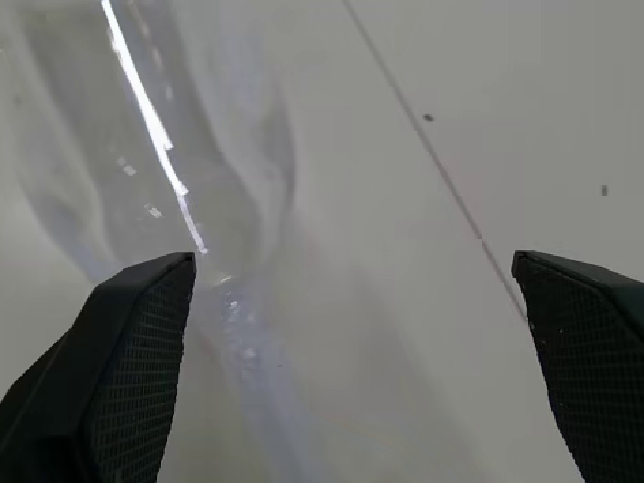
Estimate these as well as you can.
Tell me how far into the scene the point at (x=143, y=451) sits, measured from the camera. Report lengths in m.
0.073
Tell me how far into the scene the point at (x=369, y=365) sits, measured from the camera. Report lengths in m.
0.173
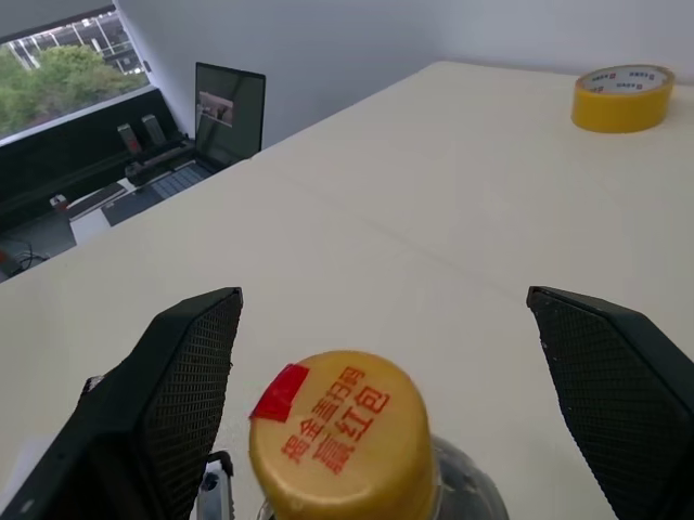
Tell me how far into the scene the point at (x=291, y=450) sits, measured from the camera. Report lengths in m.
0.075
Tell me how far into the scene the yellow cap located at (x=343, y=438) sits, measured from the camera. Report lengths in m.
0.075
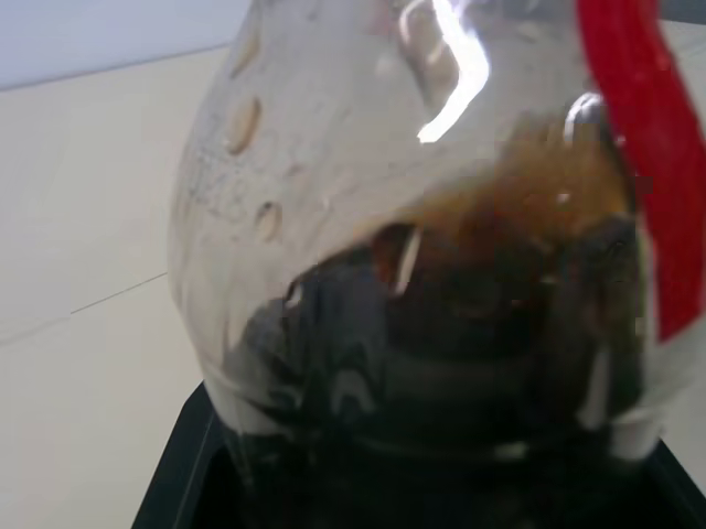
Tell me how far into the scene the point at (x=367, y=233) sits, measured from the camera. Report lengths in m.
0.139
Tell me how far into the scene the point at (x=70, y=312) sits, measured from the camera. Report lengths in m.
0.187
